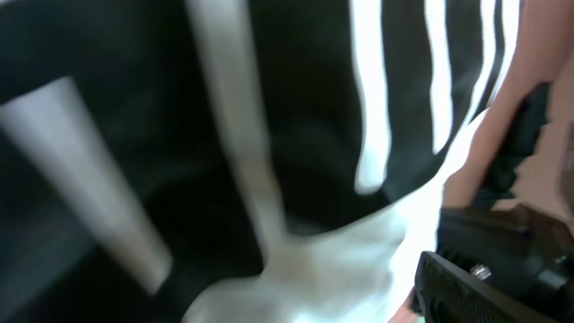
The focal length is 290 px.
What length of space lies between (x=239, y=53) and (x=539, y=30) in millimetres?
440

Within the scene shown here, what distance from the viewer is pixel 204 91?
0.292ft

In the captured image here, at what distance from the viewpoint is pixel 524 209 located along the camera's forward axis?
168 mm

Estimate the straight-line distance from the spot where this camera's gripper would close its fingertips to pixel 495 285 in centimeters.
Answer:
11.4

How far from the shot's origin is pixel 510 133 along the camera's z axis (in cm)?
48.4

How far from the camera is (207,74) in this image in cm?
8.7

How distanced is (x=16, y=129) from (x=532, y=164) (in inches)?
33.67

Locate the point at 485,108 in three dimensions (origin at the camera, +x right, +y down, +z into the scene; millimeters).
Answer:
(225, -62, 328)

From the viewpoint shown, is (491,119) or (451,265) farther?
(491,119)

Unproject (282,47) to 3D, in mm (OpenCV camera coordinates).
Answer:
(-2, -40, 100)

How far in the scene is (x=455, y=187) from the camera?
385 mm

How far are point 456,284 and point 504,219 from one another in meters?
0.113

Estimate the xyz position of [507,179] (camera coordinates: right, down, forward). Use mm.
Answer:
(395, 32, 518)

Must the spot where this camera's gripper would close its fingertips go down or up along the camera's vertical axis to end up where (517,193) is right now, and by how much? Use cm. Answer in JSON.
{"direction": "down", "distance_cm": 3.7}

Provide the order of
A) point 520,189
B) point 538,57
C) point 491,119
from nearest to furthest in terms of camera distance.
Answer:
point 491,119, point 538,57, point 520,189

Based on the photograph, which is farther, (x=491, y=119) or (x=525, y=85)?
(x=525, y=85)

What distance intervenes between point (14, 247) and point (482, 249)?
17.8cm

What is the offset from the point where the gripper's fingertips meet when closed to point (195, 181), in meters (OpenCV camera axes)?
(-0.031, -0.027, 0.005)

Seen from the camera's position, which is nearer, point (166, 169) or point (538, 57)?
point (166, 169)

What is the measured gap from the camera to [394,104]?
0.171 m

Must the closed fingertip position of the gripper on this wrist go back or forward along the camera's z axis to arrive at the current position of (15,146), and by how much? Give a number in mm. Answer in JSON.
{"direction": "back", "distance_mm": 32}

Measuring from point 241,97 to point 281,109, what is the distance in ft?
0.061

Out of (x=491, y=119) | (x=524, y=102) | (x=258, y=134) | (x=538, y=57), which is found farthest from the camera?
(x=524, y=102)

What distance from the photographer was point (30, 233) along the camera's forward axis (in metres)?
0.071

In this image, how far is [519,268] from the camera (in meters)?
0.132

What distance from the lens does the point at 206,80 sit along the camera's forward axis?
87 millimetres

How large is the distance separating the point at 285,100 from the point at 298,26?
0.085 ft
